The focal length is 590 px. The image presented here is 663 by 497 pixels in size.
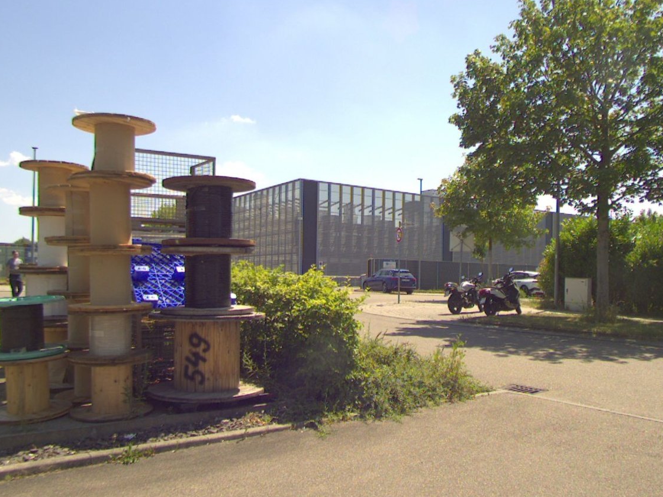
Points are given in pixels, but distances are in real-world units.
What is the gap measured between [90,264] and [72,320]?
88 cm

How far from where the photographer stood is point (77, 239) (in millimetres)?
6047

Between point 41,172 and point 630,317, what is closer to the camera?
point 41,172

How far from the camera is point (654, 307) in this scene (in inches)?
761

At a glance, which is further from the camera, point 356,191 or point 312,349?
point 356,191

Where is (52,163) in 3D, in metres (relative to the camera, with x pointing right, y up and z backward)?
(-3.33, 0.97, -6.96)

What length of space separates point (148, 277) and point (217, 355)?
5.11 ft

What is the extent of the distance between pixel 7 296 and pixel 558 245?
1939 cm

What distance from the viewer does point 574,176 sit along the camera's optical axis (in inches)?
599

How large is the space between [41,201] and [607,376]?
7.88m

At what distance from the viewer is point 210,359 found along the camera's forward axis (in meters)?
6.01

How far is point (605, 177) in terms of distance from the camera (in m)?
14.4

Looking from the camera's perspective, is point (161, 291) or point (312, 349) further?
point (161, 291)

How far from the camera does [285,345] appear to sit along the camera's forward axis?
7342 millimetres

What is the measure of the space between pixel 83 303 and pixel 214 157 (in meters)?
2.97

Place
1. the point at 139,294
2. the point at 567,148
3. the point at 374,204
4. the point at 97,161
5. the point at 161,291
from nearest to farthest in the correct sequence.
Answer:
the point at 97,161 → the point at 139,294 → the point at 161,291 → the point at 567,148 → the point at 374,204

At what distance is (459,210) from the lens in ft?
87.2

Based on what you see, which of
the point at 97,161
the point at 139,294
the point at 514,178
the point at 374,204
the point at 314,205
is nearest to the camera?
the point at 97,161

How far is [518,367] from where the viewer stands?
8.99 m

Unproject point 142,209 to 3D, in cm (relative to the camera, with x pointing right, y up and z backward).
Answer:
(-263, 53, -815)

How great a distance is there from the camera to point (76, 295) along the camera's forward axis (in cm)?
604

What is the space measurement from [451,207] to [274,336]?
20657 millimetres

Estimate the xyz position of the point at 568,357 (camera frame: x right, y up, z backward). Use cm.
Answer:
(407, -181, -1014)
